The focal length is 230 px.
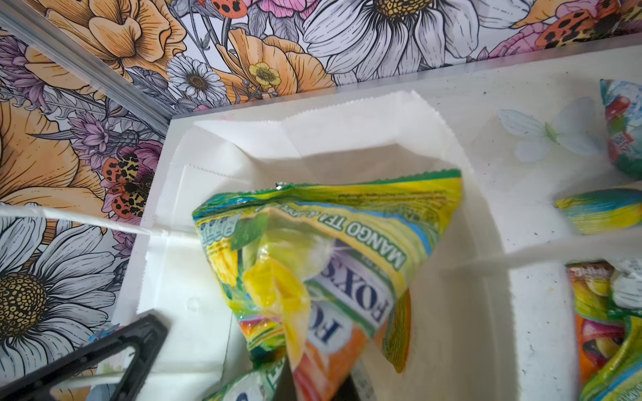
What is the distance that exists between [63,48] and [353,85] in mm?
568

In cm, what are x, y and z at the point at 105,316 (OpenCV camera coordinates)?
(-48.8, 22.4, 52.3)

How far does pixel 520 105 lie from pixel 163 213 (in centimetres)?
45.8

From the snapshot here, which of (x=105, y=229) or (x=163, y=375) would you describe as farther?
(x=105, y=229)

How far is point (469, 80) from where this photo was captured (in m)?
0.360

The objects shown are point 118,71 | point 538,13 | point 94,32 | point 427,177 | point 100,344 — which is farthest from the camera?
point 118,71

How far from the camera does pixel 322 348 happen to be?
0.065m

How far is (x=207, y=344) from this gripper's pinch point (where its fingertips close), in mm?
88

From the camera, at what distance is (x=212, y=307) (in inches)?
5.73

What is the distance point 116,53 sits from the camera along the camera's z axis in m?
0.461

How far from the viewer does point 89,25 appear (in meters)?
0.408

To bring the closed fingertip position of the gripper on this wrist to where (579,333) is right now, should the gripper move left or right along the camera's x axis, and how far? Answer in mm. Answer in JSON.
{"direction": "right", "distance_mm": 287}

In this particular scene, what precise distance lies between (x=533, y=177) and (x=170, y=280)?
16.56 inches

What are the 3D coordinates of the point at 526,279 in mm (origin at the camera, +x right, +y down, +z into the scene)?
(259, 76, 274)

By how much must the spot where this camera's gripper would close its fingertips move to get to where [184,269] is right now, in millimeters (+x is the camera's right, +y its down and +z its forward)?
(-80, -17, 45)

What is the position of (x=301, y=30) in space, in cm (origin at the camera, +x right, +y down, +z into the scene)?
(-2.2, -27.9, 36.8)

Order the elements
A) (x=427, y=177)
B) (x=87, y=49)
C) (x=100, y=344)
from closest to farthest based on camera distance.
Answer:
(x=427, y=177), (x=100, y=344), (x=87, y=49)

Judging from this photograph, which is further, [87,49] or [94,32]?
[87,49]

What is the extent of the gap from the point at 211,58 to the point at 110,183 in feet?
1.200

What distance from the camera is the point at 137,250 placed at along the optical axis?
20.24 inches

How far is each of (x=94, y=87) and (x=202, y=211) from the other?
2.032 ft

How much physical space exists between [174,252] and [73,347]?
1.939ft

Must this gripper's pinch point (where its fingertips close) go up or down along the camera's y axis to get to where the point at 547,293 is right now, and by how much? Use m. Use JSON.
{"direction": "down", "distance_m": 0.038}

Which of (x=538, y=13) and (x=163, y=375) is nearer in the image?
(x=163, y=375)

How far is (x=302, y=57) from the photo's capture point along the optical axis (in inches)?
16.35

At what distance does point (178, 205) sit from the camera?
0.133 meters

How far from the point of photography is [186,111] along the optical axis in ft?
1.995
